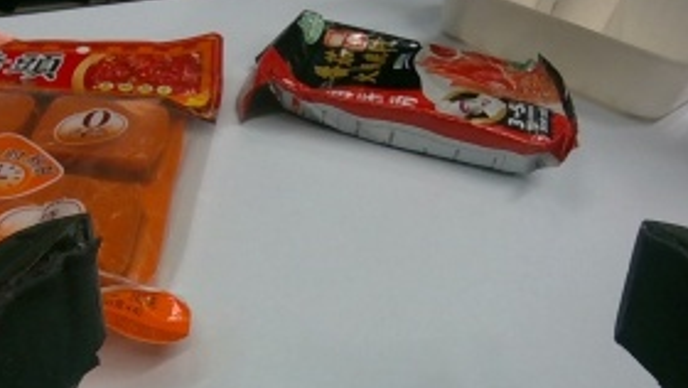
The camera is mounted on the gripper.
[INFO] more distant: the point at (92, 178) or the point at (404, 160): point at (404, 160)
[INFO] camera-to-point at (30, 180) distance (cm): 22.0
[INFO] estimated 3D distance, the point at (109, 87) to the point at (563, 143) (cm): 26.9
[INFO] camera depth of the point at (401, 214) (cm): 28.1
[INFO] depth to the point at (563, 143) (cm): 30.8
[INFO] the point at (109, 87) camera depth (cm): 32.0
